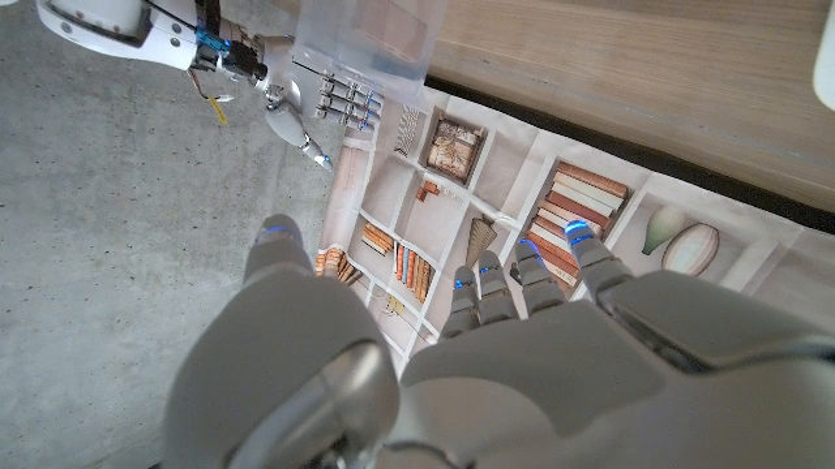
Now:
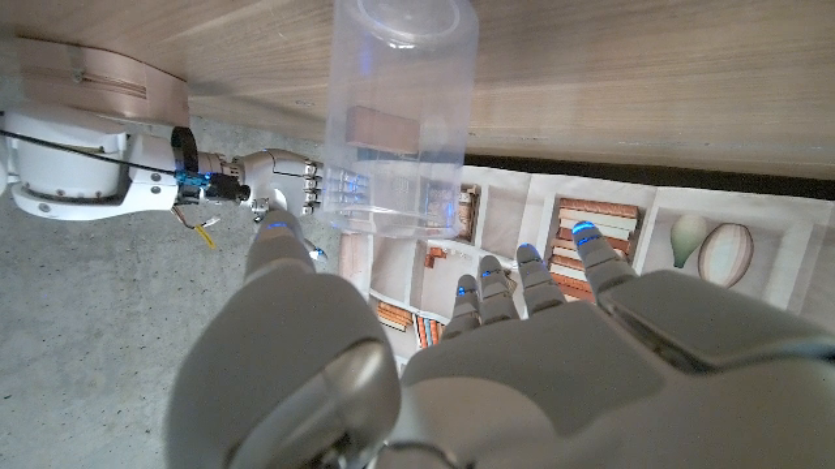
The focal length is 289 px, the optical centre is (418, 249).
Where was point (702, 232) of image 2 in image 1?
[678, 226]
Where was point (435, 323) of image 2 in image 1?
[413, 255]
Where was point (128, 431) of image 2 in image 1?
[114, 272]
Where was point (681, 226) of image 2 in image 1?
[661, 215]
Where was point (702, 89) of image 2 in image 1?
[689, 41]
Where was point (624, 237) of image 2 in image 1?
[605, 214]
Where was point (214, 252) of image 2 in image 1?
[213, 126]
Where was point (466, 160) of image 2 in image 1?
[480, 99]
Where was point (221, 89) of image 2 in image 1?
out of view
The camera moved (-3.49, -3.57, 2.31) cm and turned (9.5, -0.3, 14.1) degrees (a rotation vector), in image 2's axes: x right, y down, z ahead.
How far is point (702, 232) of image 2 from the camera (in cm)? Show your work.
Same point in image 1: (678, 226)
Lens distortion: small
With the camera's turn undone = (678, 226) rotated by (-9.5, 0.3, -14.1) degrees = (669, 211)
Shift in x = 669 − 702 = -33 px
Pixels from centre = 669 − 418 = 251 px
Depth = (focal length × move right − pixels from centre × move ahead) / shift = (289 × (-3.49) − 251 × 2.31) / (-33) = (-1008.61 − 579.81) / (-33) = -1588.42 / (-33) = 48.1 cm
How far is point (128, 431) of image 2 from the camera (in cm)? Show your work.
Same point in image 1: (114, 272)
Lens distortion: small, but non-square pixels can throw off triangulation
Estimated depth ≈ 69.9 cm
